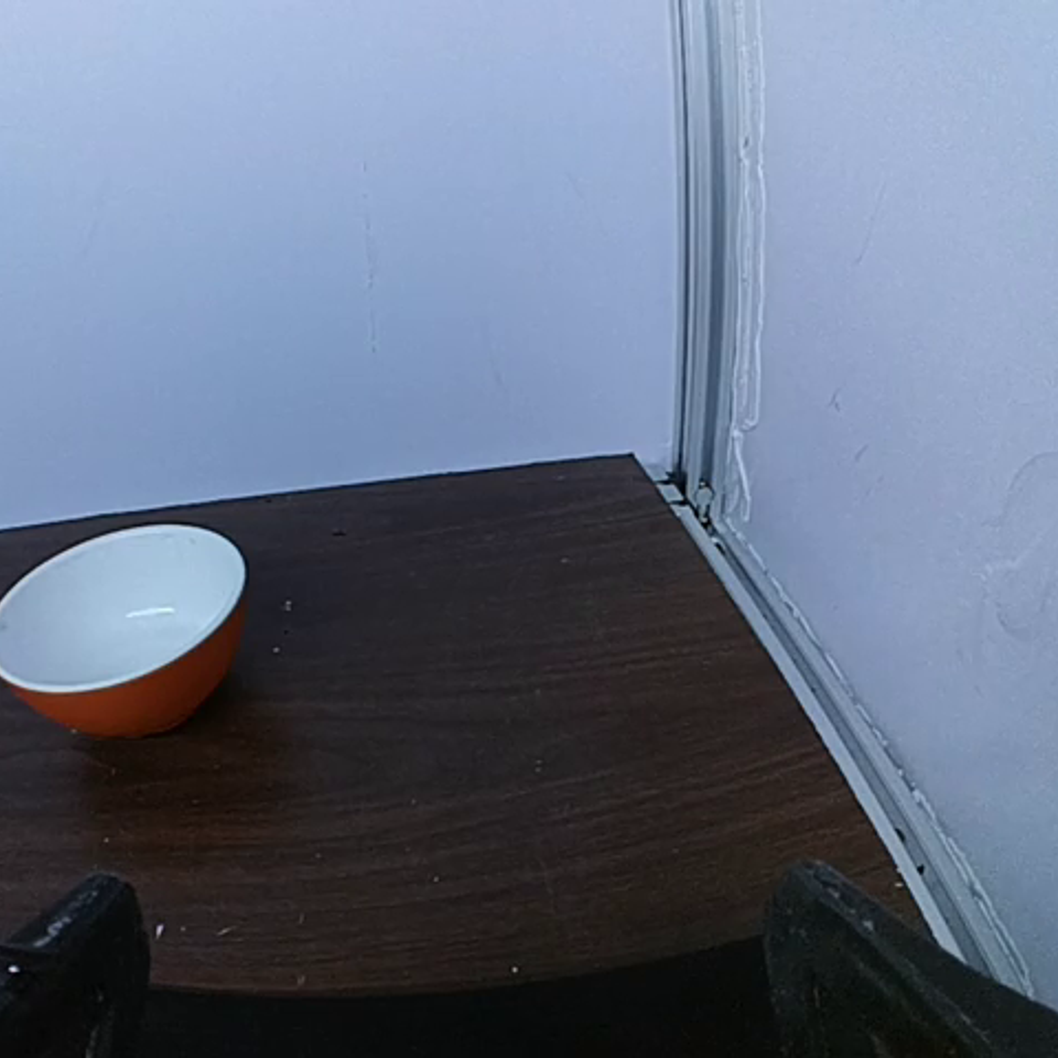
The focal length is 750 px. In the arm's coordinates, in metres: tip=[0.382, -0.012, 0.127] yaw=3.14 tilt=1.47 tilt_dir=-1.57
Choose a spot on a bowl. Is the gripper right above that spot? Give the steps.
Bowl: pixel (117, 633)
Going straight down, the gripper lands: below the image
Error right in the image ≈ -0.161 m
Error up in the image ≈ 0.203 m
Image right, in the arm's axes = (cos(yaw), sin(yaw)) = (cos(3.14), sin(3.14)) = (-1.000, 0.002)
Image up, in the arm's axes = (-sin(yaw), cos(yaw)) = (-0.002, -1.000)
Move = error right × image right + error up × image up = -0.161 × (-1.000, 0.002) + 0.203 × (-0.002, -1.000) = (0.161, -0.203) m
Goal = tip + move = (0.382, -0.012) + (0.161, -0.203) = (0.543, -0.215) m
Length of the move = √(0.161² + (-0.203)²) = 0.259 m
Lined up (within 0.02 m)? 0.259 ≥ 0.02, so no
